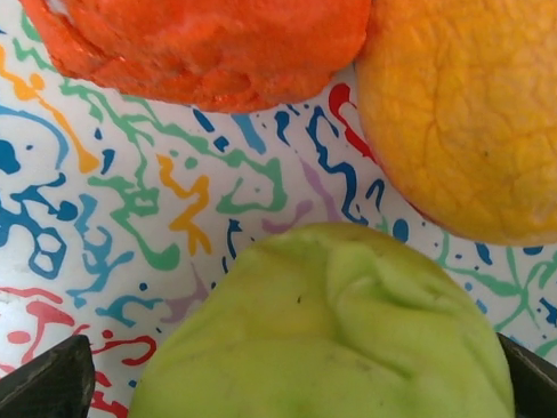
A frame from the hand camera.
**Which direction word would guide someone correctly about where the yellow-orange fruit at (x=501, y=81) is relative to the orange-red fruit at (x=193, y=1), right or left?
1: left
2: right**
2

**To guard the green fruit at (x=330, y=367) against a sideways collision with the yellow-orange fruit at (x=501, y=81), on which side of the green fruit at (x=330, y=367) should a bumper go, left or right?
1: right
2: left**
1

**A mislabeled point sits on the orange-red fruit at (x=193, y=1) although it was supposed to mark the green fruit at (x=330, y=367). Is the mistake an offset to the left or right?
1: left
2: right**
1

